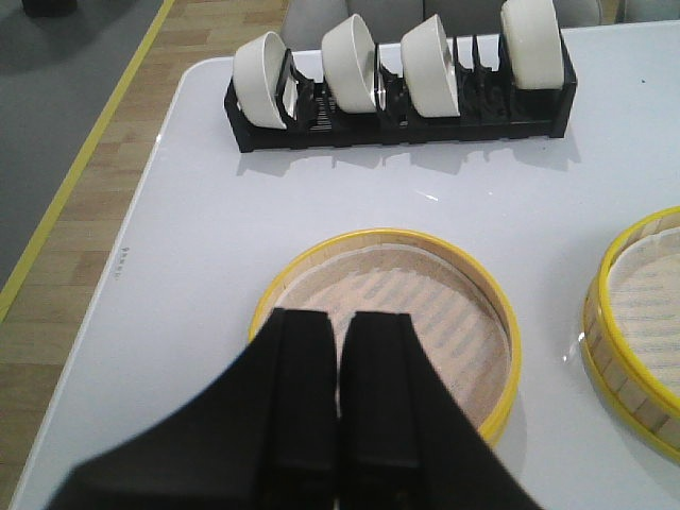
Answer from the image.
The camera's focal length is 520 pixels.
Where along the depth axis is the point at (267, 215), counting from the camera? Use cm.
Approx. 60.7 cm

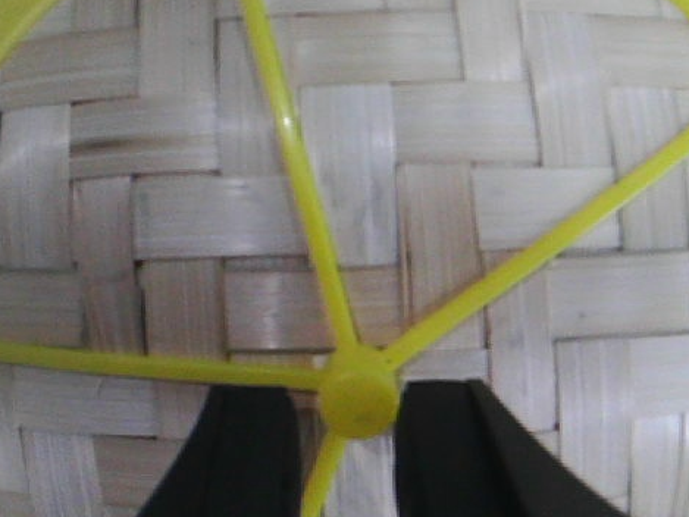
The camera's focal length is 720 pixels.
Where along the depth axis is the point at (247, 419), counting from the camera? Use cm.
Approx. 10.0 cm

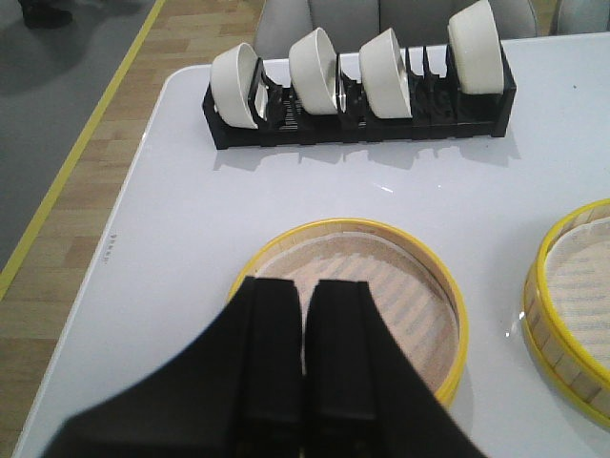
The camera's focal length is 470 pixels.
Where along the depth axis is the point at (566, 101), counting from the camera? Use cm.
Approx. 66.0 cm

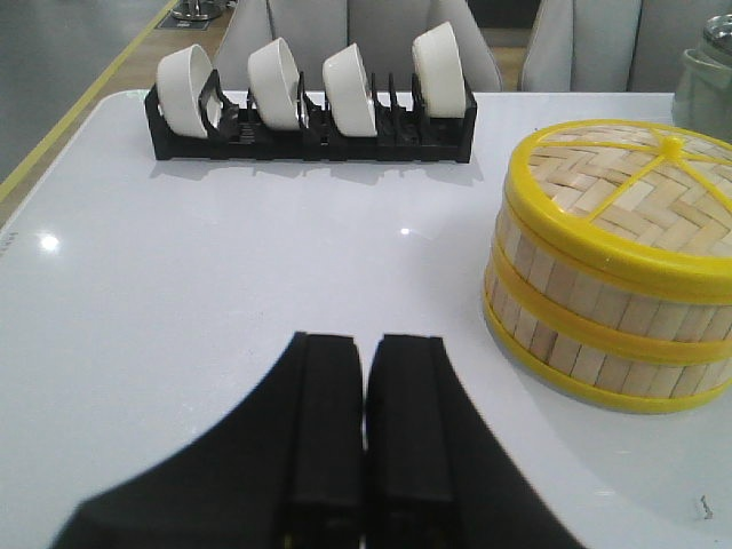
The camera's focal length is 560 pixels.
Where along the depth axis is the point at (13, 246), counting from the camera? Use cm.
Approx. 57.0 cm

